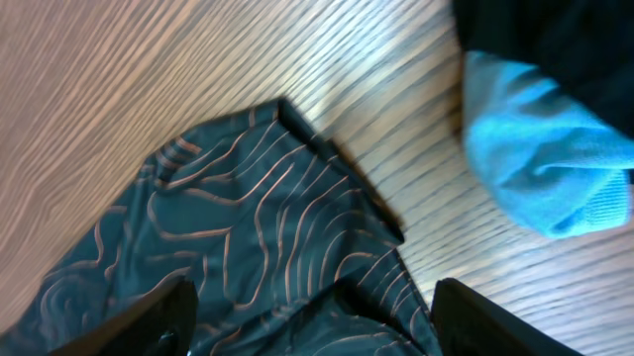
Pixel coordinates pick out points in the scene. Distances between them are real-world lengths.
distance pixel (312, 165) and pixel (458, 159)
About 7.8 centimeters.
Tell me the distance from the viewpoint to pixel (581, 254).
About 16.6 centimeters.
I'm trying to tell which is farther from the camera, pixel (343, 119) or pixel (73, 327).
Pixel (73, 327).
